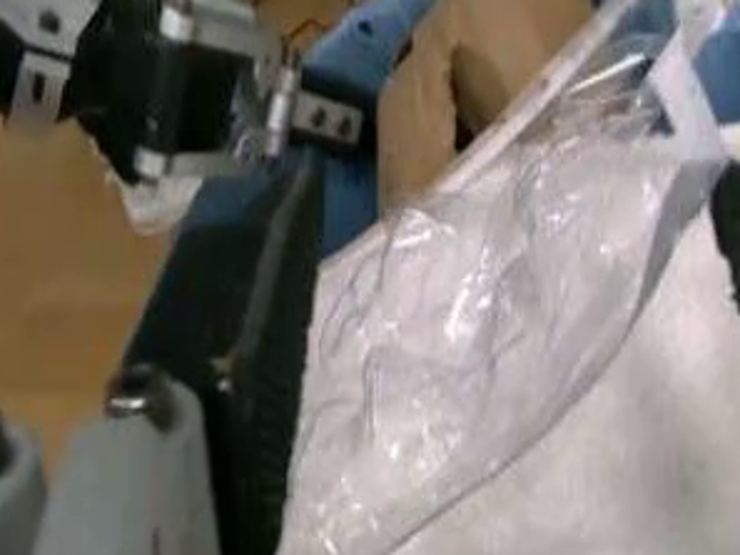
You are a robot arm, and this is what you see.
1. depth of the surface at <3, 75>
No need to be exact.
26 cm.
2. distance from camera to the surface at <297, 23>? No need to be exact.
156 cm.
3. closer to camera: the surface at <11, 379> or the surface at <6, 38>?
The surface at <6, 38>.
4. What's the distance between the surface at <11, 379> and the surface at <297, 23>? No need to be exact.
70 cm.
